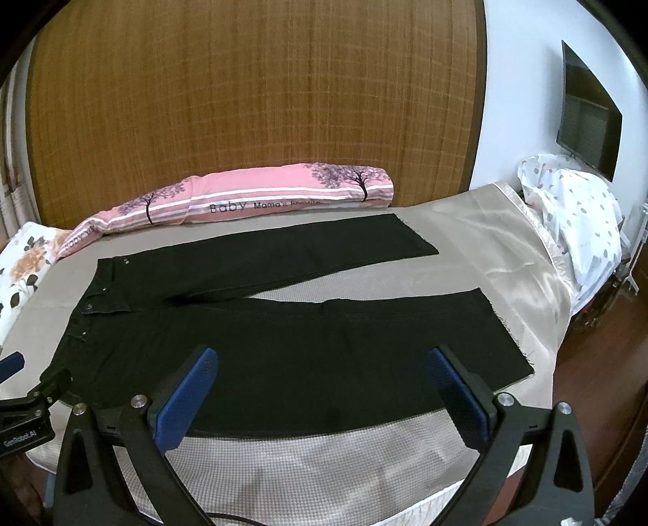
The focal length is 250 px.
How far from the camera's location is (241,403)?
24.8 centimetres

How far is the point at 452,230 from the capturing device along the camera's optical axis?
607 mm

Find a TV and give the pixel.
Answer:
(587, 117)

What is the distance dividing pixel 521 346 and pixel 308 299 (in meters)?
0.36

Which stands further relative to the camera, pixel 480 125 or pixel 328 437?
pixel 480 125

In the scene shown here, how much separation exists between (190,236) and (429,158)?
0.77 m

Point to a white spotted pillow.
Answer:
(574,218)

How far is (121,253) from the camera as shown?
49.5 centimetres

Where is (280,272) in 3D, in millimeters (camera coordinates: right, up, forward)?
(-75, 6, 438)

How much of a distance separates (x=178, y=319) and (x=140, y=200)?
0.47m

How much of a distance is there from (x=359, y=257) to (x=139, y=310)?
16.57 inches

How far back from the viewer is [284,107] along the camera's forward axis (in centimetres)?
60.0

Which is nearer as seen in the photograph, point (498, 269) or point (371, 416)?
point (371, 416)

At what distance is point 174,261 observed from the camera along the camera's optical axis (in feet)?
1.50

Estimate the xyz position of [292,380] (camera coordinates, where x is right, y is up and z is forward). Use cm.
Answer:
(-3.5, -12.5, 27.8)

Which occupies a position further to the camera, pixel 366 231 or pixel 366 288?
pixel 366 231

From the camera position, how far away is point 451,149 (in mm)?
705

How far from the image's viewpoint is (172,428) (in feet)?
0.21

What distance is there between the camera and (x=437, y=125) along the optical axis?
65.3 cm
